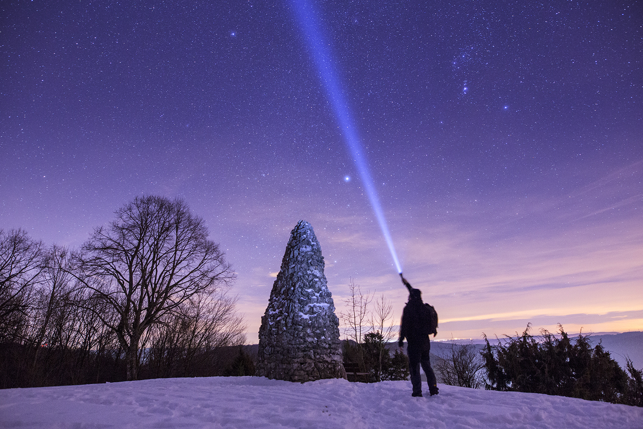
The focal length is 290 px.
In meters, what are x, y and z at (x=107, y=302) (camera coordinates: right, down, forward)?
(-11.74, 4.85, 16.17)

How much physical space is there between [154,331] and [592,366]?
2290 centimetres

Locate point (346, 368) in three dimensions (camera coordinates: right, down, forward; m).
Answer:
(1.00, 6.24, 11.95)

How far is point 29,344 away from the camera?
17750 millimetres

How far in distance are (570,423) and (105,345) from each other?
24274 mm

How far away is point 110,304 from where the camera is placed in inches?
645

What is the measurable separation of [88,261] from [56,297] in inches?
199

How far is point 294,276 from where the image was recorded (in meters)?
10.4

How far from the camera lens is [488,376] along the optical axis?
34.4ft

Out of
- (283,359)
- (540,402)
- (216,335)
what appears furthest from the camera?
(216,335)

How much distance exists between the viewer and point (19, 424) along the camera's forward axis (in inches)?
134

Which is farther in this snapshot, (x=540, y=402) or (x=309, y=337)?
(x=309, y=337)

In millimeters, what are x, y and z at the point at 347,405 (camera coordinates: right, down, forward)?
(504, 3645, 5641)

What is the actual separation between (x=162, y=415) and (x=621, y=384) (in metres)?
12.9

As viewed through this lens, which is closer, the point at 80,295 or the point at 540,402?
the point at 540,402

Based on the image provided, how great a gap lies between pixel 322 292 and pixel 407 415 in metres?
5.81

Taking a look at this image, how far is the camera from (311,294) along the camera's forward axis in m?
10.1

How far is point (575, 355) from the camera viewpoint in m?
9.25

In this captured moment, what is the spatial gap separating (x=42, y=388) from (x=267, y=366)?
5664 mm

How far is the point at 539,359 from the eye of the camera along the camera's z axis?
31.5 feet

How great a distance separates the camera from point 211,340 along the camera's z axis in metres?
22.5

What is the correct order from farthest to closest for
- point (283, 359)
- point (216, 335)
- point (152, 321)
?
point (216, 335), point (152, 321), point (283, 359)

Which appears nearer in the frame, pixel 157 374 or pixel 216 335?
pixel 157 374
